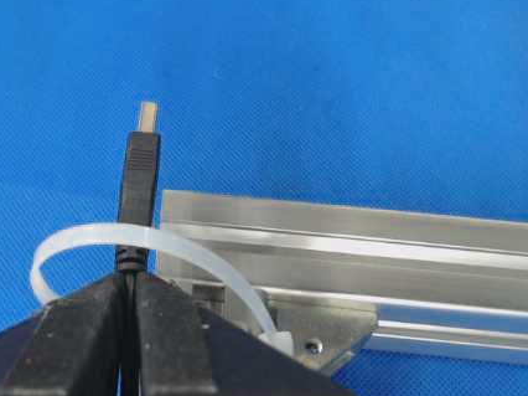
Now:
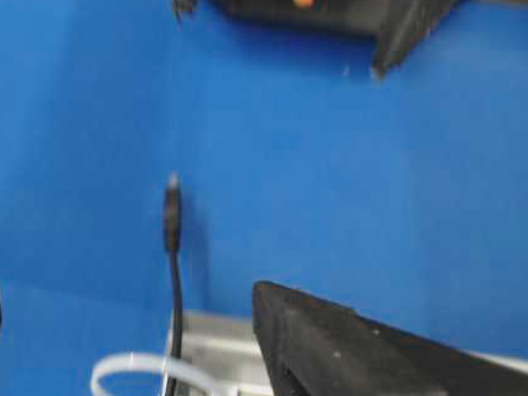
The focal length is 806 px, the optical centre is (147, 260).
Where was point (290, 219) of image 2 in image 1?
[319, 77]
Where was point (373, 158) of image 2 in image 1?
out of view
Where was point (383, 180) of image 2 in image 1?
[440, 24]
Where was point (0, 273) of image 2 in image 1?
out of view
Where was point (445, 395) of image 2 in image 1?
on the gripper
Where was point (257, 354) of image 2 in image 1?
[288, 243]
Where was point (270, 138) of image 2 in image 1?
out of view
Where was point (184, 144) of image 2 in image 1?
out of view
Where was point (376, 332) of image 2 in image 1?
on the gripper
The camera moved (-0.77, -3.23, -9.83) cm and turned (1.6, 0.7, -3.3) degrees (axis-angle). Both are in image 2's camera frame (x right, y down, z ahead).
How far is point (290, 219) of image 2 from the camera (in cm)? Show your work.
In image 1: (319, 77)
Lens distortion: small
Corrected for the turn = (319, 77) rotated by (-1.6, -0.7, 3.3) degrees = (317, 111)
Disparity in y = 111 - 219 = -108 px
Pixels from centre = 111 - 260 = -149 px
Depth = (focal length * move down - pixels from centre * move ahead) / disparity = (806 * (-3.23) - (-149) * (-9.83)) / (-108) = (-2603.38 - 1464.67) / (-108) = -4068.05 / (-108) = 37.7 cm
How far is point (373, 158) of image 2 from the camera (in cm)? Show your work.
In image 1: out of view, so can't triangulate
Depth ~ 40.4 cm
